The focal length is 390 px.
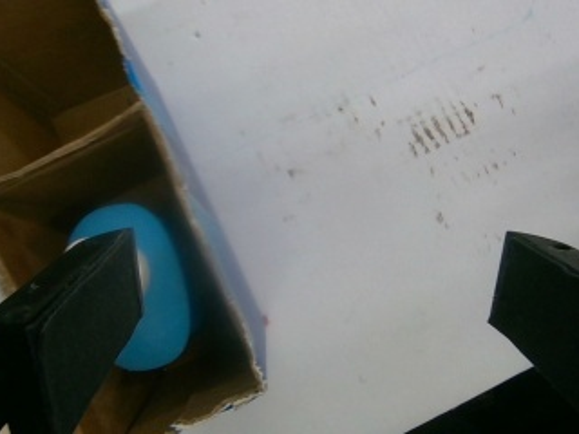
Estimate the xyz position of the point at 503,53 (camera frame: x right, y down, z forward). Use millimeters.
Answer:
(207, -159, 385)

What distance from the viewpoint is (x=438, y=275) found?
1.195ft

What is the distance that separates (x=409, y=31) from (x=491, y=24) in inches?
3.27

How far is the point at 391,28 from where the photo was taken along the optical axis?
373mm

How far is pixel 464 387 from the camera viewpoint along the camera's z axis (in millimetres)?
361

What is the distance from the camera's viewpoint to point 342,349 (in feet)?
1.149

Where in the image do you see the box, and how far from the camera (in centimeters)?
(28,136), 28.4 centimeters

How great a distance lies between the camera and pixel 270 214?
13.75 inches

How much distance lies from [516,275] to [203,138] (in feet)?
0.981

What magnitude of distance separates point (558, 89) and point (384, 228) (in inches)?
8.80

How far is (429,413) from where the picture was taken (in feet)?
1.169

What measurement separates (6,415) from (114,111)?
31.8 centimetres

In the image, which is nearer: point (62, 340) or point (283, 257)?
point (62, 340)

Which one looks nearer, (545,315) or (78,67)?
(545,315)

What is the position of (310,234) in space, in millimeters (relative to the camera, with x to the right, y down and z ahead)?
(18, 15, 352)

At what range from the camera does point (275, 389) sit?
0.341 meters

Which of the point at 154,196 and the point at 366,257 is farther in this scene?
the point at 366,257

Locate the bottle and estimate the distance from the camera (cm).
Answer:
[163,290], 21.5 cm

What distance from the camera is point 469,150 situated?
375 millimetres
